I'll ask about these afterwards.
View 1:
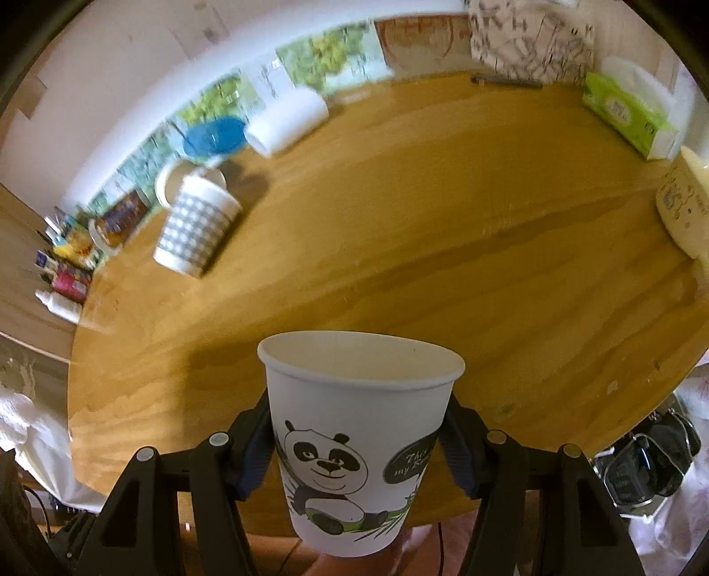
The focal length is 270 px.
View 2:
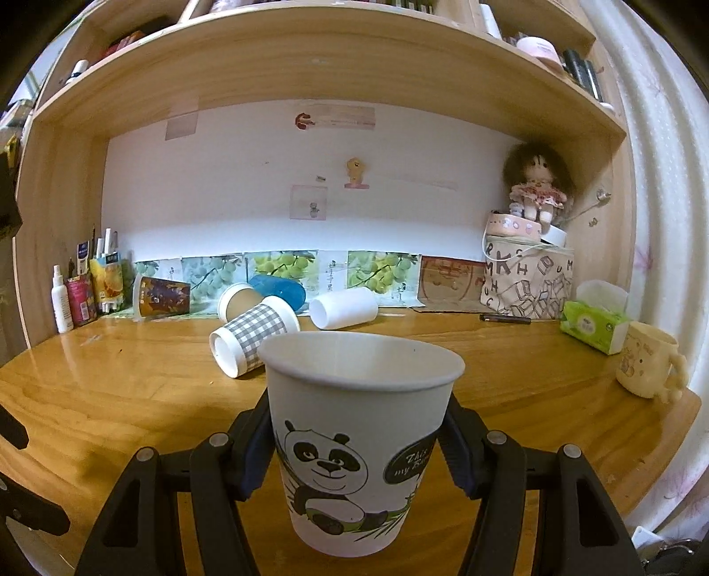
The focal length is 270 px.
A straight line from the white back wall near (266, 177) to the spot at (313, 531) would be 22 inches long.
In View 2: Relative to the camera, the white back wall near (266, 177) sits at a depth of 19 inches.
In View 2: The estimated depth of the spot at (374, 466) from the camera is 3 inches.
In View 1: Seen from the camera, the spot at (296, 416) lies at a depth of 3 inches.
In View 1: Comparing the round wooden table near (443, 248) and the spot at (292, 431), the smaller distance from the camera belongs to the spot at (292, 431).
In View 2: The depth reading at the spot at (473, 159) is 20 inches.
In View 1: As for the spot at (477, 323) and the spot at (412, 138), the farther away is the spot at (412, 138).
